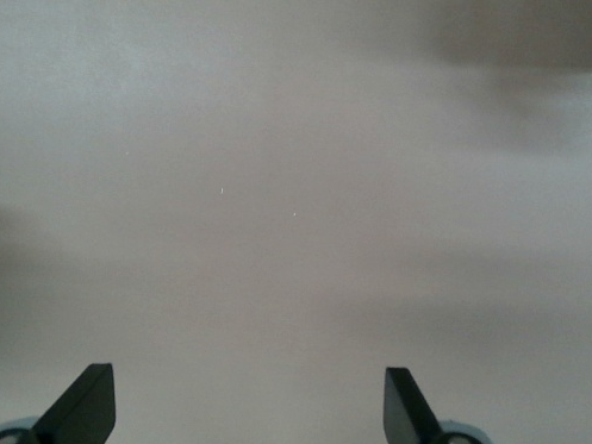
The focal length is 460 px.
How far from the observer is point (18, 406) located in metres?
0.661

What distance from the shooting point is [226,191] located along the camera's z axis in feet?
1.956

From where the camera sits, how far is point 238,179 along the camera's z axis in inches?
23.34

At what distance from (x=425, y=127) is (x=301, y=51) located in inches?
7.12

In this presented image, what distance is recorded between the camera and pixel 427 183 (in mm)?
593

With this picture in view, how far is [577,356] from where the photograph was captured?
0.639 m

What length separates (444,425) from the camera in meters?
0.641

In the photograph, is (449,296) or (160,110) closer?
(160,110)

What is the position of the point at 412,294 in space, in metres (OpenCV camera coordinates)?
(0.156, 0.097, 0.623)

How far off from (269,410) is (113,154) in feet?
1.355

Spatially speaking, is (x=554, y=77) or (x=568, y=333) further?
(x=568, y=333)

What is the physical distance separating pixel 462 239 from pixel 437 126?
15.1cm

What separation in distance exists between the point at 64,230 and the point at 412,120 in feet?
1.565

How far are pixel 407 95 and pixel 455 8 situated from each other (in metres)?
0.115

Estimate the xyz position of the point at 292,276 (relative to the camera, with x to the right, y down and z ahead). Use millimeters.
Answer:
(-5, 73, 619)

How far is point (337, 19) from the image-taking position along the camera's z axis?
0.553 m

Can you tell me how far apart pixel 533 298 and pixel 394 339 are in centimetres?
19.2

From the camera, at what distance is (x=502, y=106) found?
0.573m

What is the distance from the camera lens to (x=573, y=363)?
641mm

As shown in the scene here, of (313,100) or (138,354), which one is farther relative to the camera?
(138,354)

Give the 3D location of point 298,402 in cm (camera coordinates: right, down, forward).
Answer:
(0.3, 25.6, 65.6)
